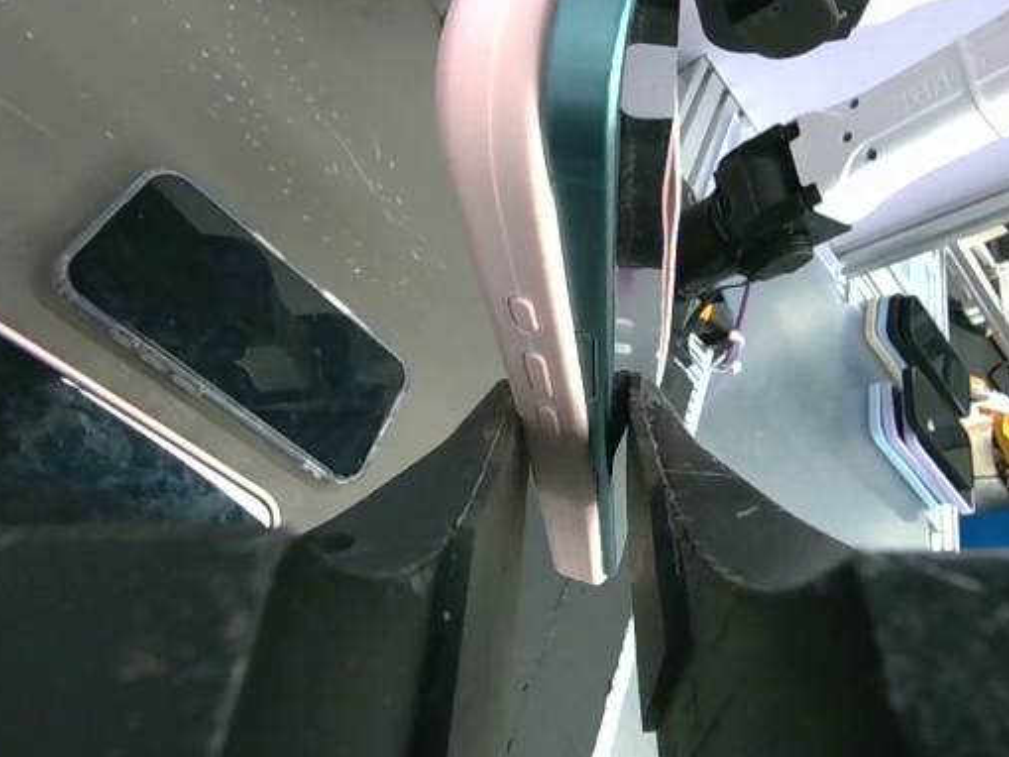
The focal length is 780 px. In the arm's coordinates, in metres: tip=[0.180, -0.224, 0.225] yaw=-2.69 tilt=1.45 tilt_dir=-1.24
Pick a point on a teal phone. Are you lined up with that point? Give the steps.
Teal phone: at (581, 113)
Spot straight below the gripper: (163, 560)
Error right in the image ≈ -0.050 m (as if seen from straight overhead; perspective puts the point's pixel right of the landing spot)
Error up in the image ≈ 0.004 m
Image right, in the arm's axes = (cos(yaw), sin(yaw)) = (cos(-2.69), sin(-2.69)) = (-0.900, -0.436)
Image up, in the arm's axes = (-sin(yaw), cos(yaw)) = (0.436, -0.900)
Move = error right × image right + error up × image up = -0.050 × (-0.900, -0.436) + 0.004 × (0.436, -0.900) = (0.047, 0.018) m
Goal = tip + move = (0.180, -0.224) + (0.047, 0.018) = (0.227, -0.206) m
Distance to move = √(0.047² + 0.018²) = 0.050 m
Lined up (within 0.02 m)? 0.050 ≥ 0.02, so no
